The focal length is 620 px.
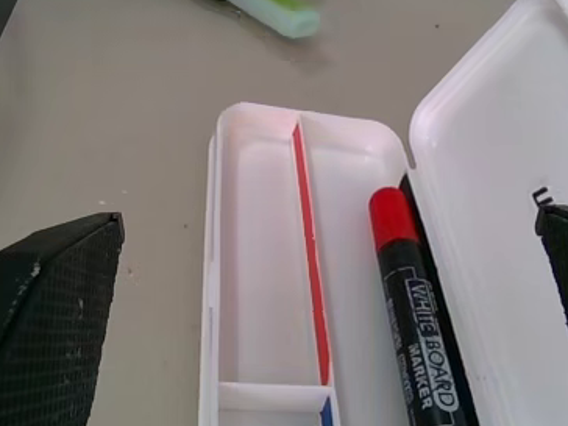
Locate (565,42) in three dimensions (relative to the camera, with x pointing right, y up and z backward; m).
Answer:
(0.104, 0.063, -0.224)

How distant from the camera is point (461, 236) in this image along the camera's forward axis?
24.9cm

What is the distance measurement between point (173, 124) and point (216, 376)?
5.55 inches

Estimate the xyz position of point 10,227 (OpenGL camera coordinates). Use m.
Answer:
(-0.104, -0.005, -0.234)

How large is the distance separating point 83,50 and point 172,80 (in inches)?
1.97

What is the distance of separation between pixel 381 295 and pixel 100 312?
167mm

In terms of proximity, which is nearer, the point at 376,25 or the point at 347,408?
the point at 347,408

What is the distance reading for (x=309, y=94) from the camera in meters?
0.335

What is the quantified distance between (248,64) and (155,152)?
9.2 cm

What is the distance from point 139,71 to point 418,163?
5.90 inches

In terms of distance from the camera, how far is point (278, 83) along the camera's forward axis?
0.335 metres

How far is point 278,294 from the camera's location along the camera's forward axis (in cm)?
23.5

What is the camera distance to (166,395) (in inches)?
7.92

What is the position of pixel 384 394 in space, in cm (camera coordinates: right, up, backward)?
(3.5, -6.2, -21.4)

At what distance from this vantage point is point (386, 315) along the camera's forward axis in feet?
0.779

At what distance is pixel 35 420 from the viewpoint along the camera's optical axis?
68 millimetres

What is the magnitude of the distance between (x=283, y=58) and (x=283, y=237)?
13.8cm

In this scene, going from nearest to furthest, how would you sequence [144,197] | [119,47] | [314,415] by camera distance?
1. [314,415]
2. [144,197]
3. [119,47]

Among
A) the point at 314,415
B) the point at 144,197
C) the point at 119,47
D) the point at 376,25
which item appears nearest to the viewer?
the point at 314,415

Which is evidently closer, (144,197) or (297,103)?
(144,197)

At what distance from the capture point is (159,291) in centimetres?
22.8

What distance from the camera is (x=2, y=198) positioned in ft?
0.796
